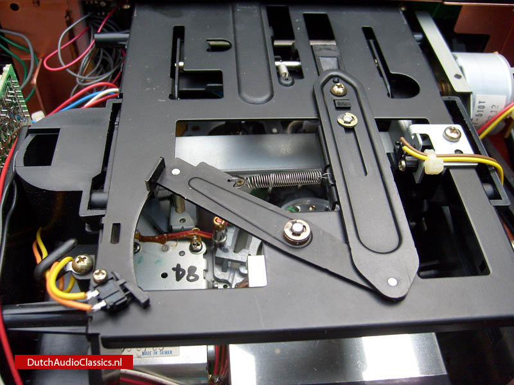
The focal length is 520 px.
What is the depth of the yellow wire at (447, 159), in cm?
17.2
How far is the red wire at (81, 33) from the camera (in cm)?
24.3
